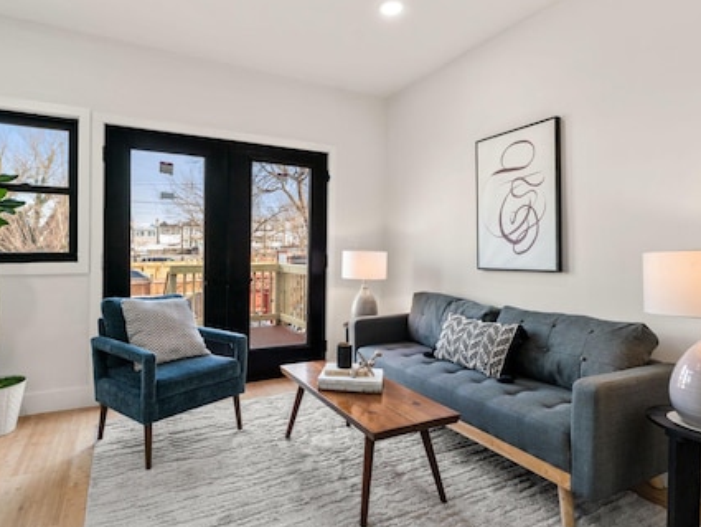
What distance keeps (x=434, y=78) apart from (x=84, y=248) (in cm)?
318

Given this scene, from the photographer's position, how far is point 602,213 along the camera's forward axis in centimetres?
263

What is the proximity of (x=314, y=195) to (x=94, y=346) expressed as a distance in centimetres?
233

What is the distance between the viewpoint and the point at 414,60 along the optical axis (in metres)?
3.65

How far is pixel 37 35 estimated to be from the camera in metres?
3.01

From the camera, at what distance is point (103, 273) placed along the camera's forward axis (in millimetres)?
3259

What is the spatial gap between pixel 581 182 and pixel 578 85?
60 cm

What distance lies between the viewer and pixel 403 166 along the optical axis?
4300 millimetres

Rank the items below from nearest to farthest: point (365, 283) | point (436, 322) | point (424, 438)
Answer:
point (424, 438) < point (436, 322) < point (365, 283)

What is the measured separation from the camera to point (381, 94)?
4.44 m

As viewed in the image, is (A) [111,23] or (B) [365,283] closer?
(A) [111,23]

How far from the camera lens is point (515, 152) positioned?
3109 mm

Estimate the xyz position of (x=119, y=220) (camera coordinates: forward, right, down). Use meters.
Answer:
(3.33, -1.79, -0.33)

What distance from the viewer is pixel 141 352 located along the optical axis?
7.47ft

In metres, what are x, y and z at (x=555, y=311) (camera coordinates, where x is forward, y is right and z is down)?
(2.89, 1.31, 0.31)

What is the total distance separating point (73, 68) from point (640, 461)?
4.15 metres

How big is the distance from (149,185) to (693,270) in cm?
345

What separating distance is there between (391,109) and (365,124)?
315 millimetres

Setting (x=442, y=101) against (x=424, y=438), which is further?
(x=442, y=101)

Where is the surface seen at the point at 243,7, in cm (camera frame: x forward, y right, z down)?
(285, -71, -169)

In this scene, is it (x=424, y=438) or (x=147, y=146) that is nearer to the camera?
(x=424, y=438)

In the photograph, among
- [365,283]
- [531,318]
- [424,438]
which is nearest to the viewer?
[424,438]

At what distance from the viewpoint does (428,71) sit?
3.88 metres
